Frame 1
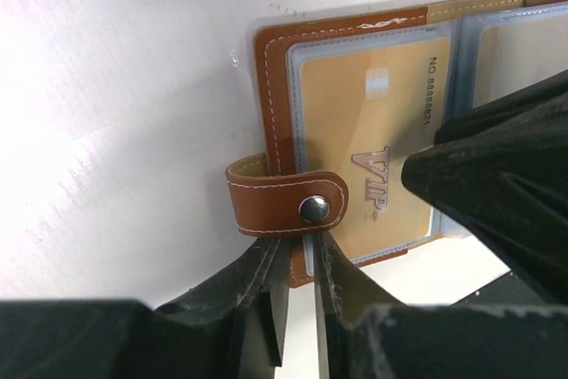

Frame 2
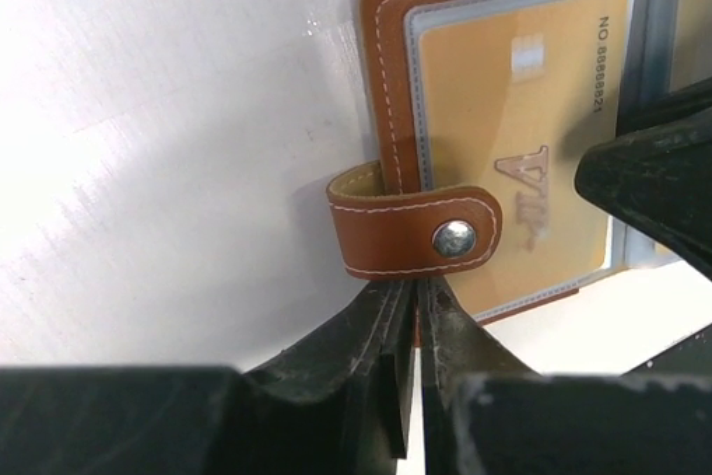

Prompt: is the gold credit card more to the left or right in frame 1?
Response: Right

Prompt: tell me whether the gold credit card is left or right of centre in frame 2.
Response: Right

